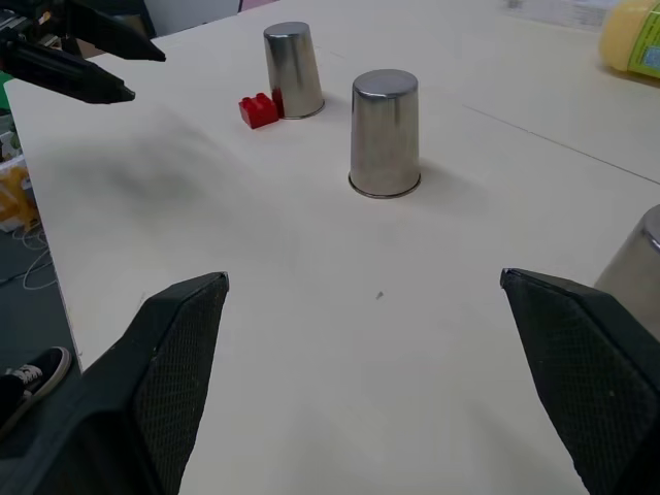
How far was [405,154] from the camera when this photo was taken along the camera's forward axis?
292 millimetres

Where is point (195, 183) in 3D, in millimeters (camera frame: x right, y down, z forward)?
(-111, -55, 350)

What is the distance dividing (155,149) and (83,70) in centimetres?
14.7

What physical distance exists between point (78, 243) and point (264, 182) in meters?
0.151

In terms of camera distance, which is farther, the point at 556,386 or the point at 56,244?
the point at 56,244

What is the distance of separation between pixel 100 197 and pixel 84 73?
0.125m

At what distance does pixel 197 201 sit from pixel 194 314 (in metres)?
0.268

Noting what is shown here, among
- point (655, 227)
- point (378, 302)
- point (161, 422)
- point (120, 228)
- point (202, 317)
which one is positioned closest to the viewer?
point (161, 422)

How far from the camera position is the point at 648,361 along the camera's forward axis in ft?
0.200

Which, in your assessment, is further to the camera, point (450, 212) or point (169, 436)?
point (450, 212)

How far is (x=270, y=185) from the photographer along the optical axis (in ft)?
1.109

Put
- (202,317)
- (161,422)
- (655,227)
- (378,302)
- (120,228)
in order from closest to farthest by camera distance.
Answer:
(161,422) → (202,317) → (655,227) → (378,302) → (120,228)

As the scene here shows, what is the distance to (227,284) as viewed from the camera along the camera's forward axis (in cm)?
10.4

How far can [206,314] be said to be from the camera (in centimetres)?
8.7

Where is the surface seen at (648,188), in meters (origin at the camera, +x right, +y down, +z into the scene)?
(0.230, -0.042, 0.286)

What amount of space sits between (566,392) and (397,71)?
0.250m

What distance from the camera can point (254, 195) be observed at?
32.9 cm

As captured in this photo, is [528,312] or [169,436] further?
[528,312]

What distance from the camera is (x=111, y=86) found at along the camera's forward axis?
26.0 cm

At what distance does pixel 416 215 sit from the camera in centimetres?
29.5

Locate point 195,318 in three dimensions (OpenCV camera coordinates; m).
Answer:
(-0.025, 0.014, 0.080)

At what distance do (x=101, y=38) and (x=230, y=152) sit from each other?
132mm

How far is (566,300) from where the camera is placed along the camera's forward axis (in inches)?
3.00
